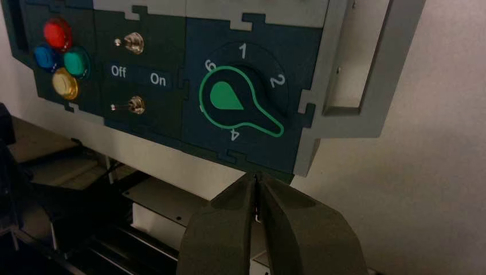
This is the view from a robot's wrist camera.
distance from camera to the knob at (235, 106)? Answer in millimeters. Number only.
160
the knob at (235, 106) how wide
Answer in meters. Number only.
0.05
